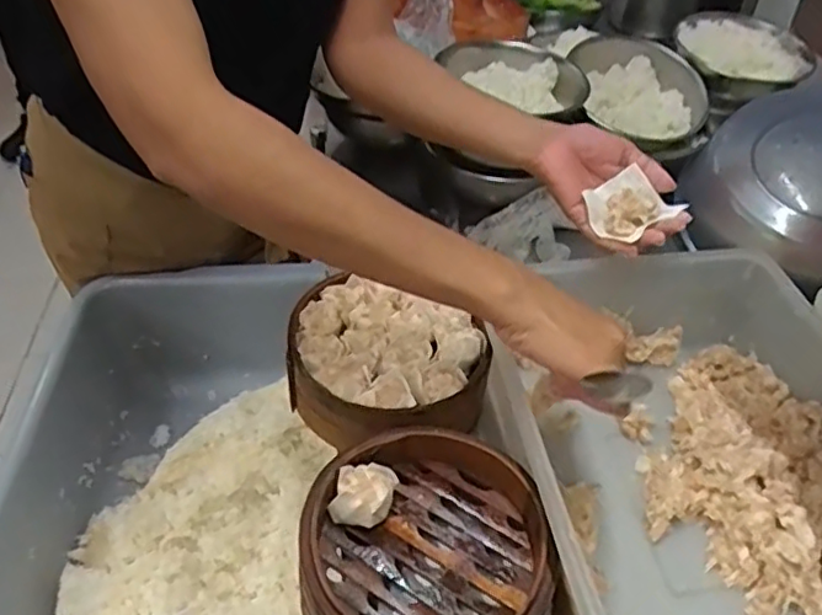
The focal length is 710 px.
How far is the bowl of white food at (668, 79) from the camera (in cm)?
85.7
